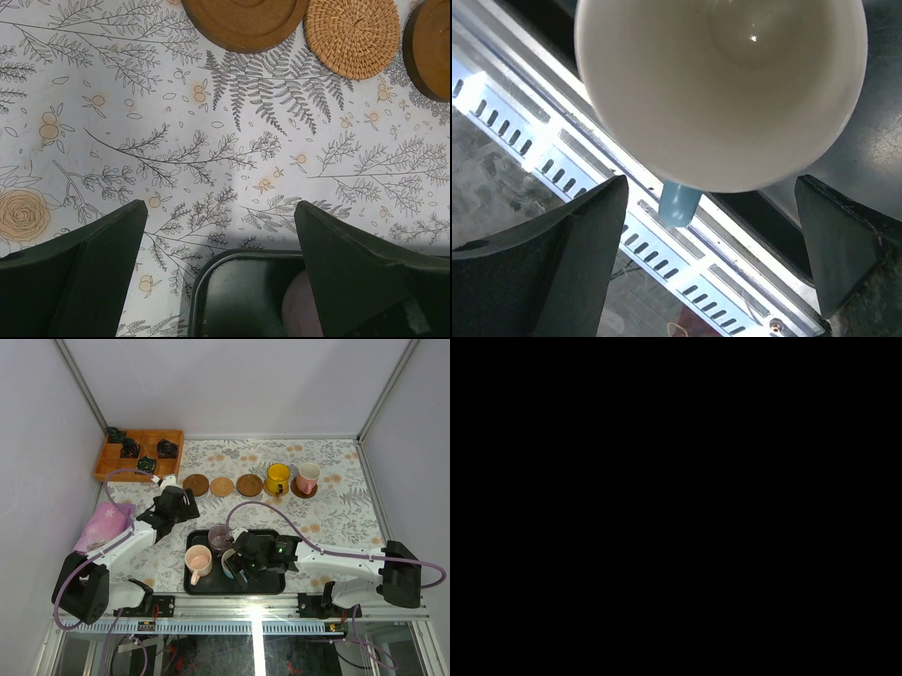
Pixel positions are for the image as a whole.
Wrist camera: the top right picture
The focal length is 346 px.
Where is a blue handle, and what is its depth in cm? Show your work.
Location: (678, 202)
Edge pixels: (659, 201), (695, 212)
Span in pixels = sqrt((695 - 659)^2 + (212 - 201)^2) = 38 px
Physical span ≈ 1.4 cm
Distance from the camera = focal length * physical span / span in pixels = 346 * 1.4 / 38 = 12.7 cm
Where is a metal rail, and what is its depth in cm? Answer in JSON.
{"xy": [517, 118], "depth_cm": 25.3}
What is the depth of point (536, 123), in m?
0.251
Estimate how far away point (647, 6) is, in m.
0.114
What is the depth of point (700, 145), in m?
0.119
